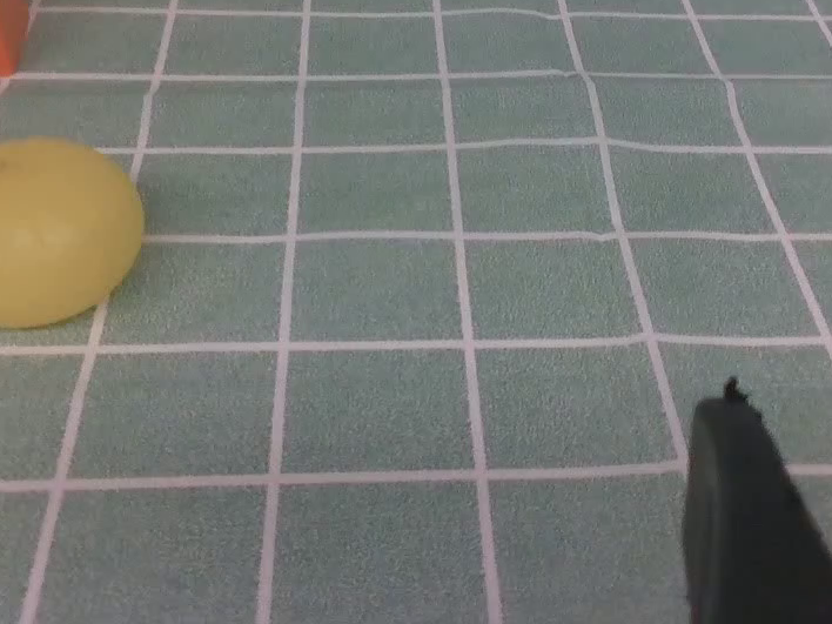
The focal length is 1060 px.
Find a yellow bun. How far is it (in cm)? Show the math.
Location: (31, 210)
Edges: (28, 139), (28, 327)
Apparent size = 327 - 139 = 188 px
Real size ≈ 4.7 cm
Distance from the camera = focal length · real size / apparent size = 1060 · 4.7 / 188 = 26.5 cm
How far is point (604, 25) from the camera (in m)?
0.381
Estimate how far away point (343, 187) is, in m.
0.313
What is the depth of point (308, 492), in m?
0.240
